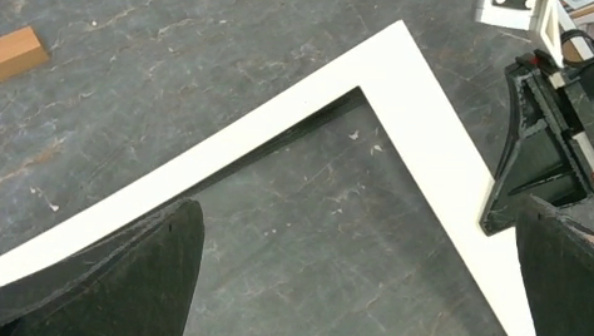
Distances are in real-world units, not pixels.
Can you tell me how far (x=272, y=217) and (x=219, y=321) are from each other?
95mm

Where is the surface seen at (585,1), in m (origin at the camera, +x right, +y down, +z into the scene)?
(0.334, -0.192, 0.582)

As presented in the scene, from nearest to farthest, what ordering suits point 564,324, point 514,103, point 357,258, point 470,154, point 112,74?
point 564,324
point 514,103
point 470,154
point 357,258
point 112,74

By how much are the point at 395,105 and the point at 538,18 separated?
11.4cm

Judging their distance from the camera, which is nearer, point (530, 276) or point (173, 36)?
point (530, 276)

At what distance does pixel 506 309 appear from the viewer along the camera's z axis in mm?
396

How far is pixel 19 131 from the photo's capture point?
507mm

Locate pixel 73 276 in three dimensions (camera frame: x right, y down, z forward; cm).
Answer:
(-3.8, 1.8, 9.8)

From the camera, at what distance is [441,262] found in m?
0.474

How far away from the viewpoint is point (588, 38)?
55.2 centimetres

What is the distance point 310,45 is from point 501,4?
0.822ft

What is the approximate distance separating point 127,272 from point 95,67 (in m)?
0.466

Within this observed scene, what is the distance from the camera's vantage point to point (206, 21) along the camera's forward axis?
55.3cm

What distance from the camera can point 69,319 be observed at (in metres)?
0.088

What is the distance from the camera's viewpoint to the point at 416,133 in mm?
385

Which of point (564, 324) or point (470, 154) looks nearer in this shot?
point (564, 324)

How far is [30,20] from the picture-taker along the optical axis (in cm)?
54.6

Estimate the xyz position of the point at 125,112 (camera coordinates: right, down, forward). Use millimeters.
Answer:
(-154, -52, 516)

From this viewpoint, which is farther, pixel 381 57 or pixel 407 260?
pixel 407 260

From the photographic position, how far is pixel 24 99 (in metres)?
0.517

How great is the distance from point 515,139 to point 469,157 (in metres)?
0.037

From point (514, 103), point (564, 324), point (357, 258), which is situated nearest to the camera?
point (564, 324)
